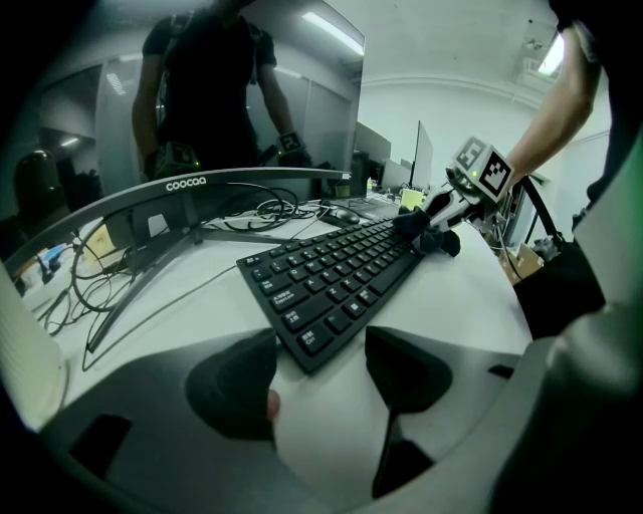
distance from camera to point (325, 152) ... 24.6 cm.
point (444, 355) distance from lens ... 4.0 cm.
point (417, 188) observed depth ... 82.0 cm.
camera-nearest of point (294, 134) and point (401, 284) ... Point (401, 284).
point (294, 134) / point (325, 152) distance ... 7.2 cm.
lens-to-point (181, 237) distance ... 18.1 cm.
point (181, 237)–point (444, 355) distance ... 30.2 cm.
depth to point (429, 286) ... 17.0 cm.
